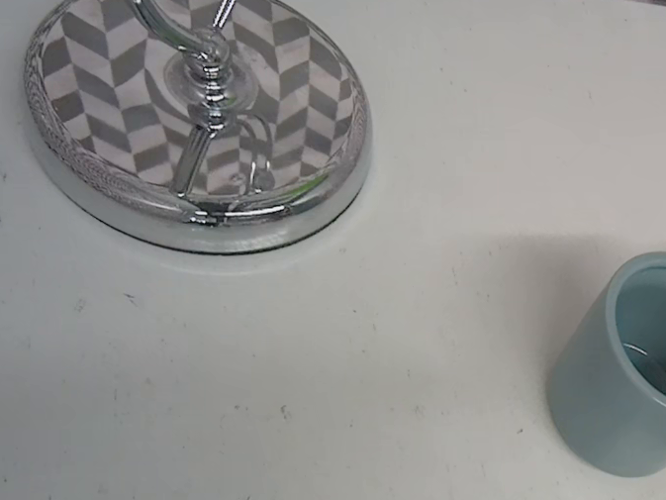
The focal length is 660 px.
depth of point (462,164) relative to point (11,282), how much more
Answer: 6.5 centimeters
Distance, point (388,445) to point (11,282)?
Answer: 16.1 centimeters
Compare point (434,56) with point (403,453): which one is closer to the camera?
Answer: Point (403,453)
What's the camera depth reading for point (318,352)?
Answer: 30.8 centimeters
